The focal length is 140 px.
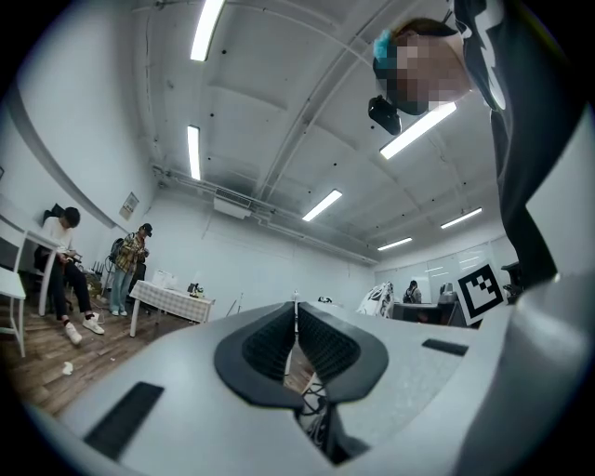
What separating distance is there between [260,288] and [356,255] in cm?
342.2

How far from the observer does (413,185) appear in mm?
2873

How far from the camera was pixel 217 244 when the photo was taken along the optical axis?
3.367 metres

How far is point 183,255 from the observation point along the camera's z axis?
9.414 ft

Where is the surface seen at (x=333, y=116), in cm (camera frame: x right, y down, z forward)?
(63.1, -197.2, 188.5)

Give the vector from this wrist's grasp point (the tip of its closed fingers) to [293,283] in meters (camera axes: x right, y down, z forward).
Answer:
(-0.068, 1.358, 3.873)

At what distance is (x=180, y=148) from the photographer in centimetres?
225.8

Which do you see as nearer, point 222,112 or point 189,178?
point 222,112

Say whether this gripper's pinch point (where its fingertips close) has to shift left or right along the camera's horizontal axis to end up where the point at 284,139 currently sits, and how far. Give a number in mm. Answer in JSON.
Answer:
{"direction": "left", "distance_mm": 211}

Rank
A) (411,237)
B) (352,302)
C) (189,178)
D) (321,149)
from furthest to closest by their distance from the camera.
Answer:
(352,302) → (411,237) → (189,178) → (321,149)

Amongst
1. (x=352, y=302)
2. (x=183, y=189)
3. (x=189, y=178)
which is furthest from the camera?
(x=352, y=302)

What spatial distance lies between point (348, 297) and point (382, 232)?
2.745 m

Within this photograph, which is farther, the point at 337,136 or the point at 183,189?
the point at 183,189

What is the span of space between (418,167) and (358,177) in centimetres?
146.4

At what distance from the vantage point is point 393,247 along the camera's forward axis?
16.675 ft

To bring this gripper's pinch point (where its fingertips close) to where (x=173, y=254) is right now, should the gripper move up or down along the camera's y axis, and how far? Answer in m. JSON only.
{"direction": "down", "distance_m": 0.414}

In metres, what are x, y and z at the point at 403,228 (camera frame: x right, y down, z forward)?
(4.163, -0.259, 4.602)

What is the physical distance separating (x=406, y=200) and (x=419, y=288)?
9.758ft

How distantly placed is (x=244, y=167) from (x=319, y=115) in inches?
74.35

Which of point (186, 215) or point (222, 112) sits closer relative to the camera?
point (222, 112)

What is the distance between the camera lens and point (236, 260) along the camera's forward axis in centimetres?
347.6

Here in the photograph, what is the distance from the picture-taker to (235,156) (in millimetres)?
2619

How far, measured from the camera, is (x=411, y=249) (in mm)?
4377

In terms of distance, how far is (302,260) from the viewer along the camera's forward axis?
4.398 m

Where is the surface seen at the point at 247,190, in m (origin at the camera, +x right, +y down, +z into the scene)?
(-1.281, -1.212, 3.583)

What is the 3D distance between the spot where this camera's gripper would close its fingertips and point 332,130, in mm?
2842

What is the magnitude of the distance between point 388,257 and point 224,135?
261.53 inches
